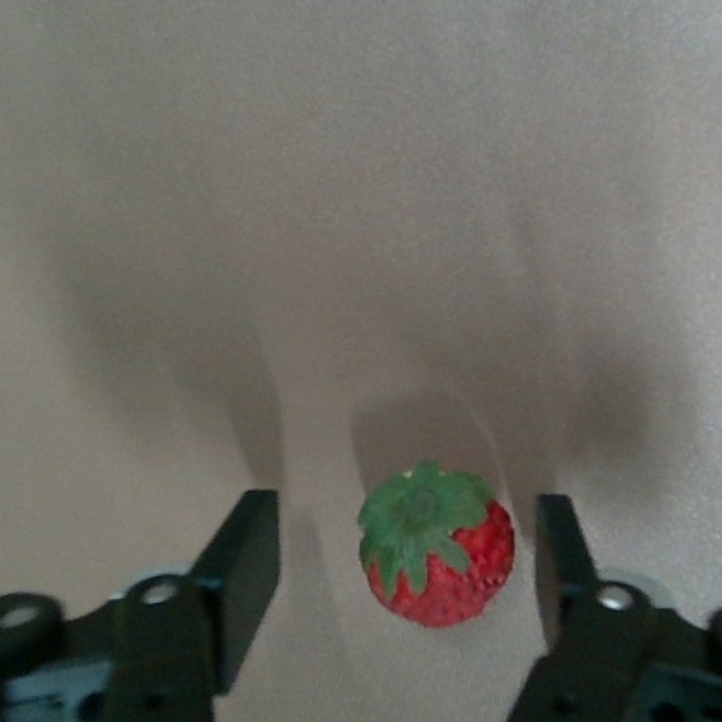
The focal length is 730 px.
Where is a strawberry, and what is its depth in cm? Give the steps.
Location: (439, 543)
Edge pixels: (398, 474), (473, 616)
Size in pixels = √((473 − 398)² + (616 − 474)²) = 161 px
Real size ≈ 3.1 cm
Depth = focal length × real size ÷ size in pixels = 730 × 3.1 ÷ 161 = 14.1 cm
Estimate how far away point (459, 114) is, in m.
0.154
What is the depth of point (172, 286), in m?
0.169
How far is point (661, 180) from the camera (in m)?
0.148
